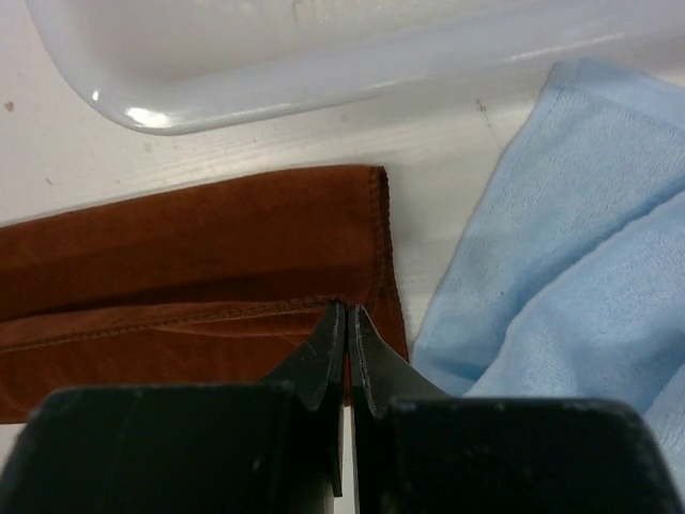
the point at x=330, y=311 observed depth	134 millimetres
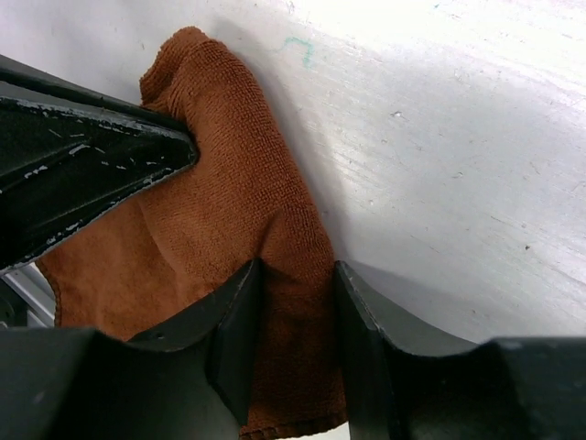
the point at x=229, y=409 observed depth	76 millimetres
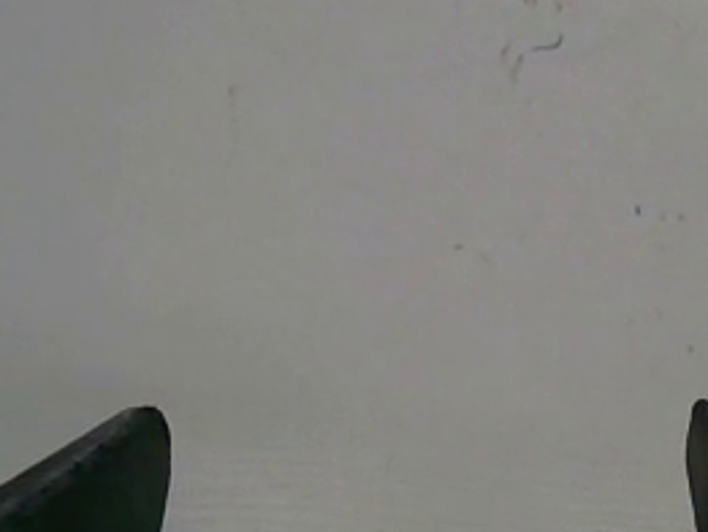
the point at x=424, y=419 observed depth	404 millimetres
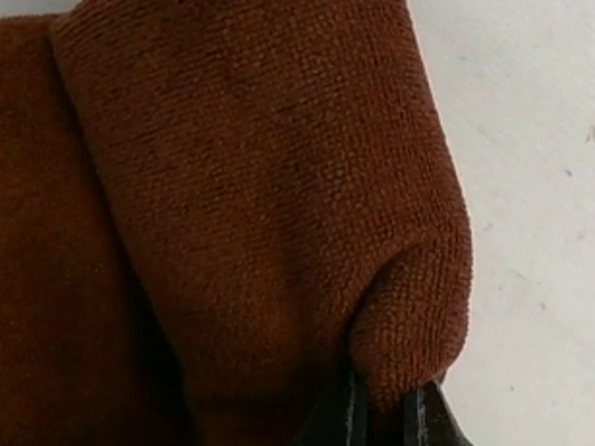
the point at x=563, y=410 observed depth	231 millimetres
